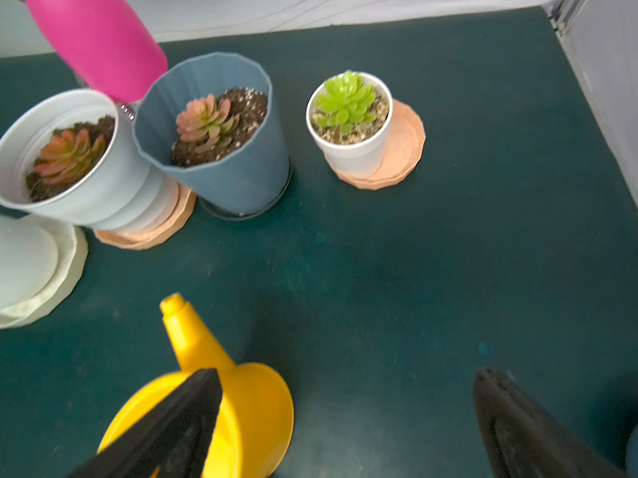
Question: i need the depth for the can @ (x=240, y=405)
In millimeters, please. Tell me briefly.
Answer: 194 mm, roughly.

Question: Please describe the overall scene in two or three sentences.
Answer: Several small succulents in white and blue-grey pots stand towards the upper left and top of a dark green surface, some of them on saucers. A yellow watering can is at the lower left, and part of a bright pink object is visible at the upper left. Two dark gripper fingers extend into the view from the bottom edge.

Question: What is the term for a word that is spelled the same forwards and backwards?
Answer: Such a word is called a palindrome.

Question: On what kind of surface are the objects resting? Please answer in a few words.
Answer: A dark green, flat surface.

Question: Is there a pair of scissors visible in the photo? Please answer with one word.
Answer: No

